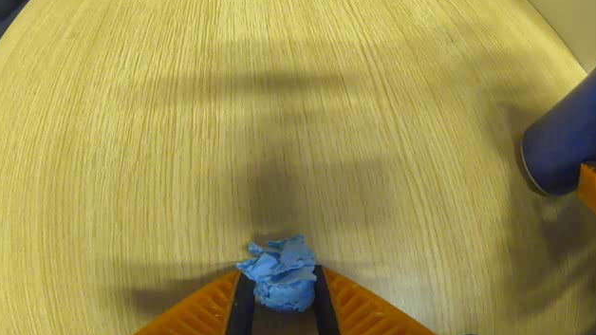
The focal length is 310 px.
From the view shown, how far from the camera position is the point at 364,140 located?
17.9 centimetres

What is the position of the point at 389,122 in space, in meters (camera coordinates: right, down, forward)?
(0.059, -0.032, 0.186)

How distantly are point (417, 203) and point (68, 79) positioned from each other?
10.99 inches

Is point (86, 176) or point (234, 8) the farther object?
point (234, 8)

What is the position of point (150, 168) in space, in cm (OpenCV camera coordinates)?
(-8.7, 0.2, 16.5)

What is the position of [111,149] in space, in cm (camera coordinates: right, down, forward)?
(-11.9, -1.1, 16.8)

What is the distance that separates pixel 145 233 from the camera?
0.15 meters

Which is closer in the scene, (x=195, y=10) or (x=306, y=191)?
(x=306, y=191)

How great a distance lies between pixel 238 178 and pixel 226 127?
0.123 feet

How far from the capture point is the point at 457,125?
18.7 centimetres

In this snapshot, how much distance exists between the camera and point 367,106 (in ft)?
0.62

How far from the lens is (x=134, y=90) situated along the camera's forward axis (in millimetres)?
184

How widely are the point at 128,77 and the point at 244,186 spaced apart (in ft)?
0.43

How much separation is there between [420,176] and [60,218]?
229mm

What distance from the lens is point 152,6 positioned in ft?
0.72

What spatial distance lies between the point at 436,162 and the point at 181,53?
196 mm

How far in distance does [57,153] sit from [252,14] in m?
0.19

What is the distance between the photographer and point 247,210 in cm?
16.0

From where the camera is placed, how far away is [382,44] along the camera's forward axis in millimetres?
211

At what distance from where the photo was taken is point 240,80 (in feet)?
0.62

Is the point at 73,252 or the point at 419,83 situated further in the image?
the point at 419,83
